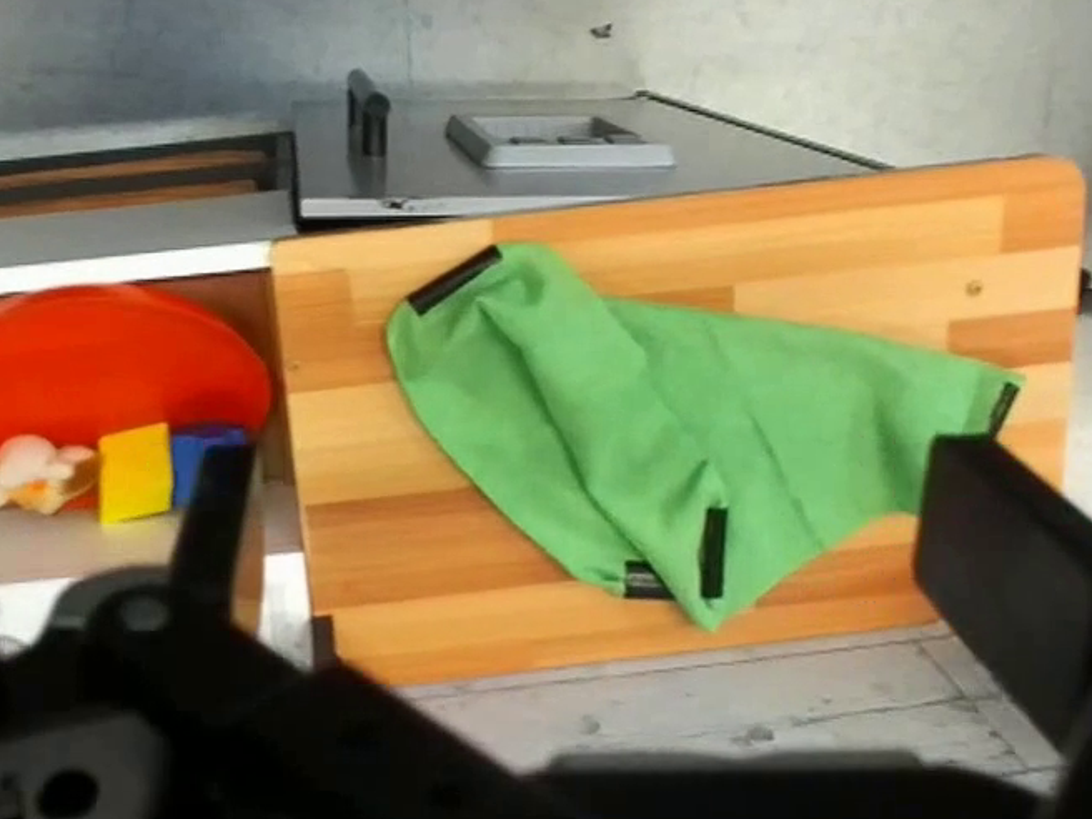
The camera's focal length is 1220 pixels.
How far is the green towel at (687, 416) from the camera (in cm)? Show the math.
True size ≈ 15.3 cm
Edges: (641, 597), (715, 311)
Size in pixels = √((715 − 641)² + (597 − 311)²) = 295 px
Depth = focal length × true size ÷ size in pixels = 1220 × 15.3 ÷ 295 = 63.3 cm
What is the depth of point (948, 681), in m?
0.608
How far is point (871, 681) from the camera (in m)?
0.614
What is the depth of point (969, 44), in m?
1.180
